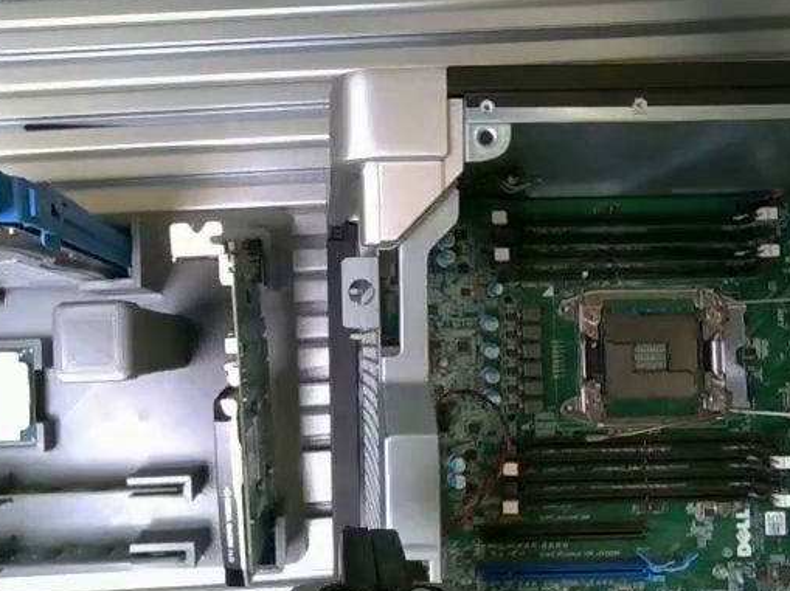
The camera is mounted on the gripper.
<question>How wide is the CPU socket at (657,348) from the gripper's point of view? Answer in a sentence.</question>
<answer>I'd estimate 8.5 centimeters.</answer>
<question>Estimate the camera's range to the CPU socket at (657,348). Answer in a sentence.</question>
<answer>It's 34.4 centimeters away.</answer>
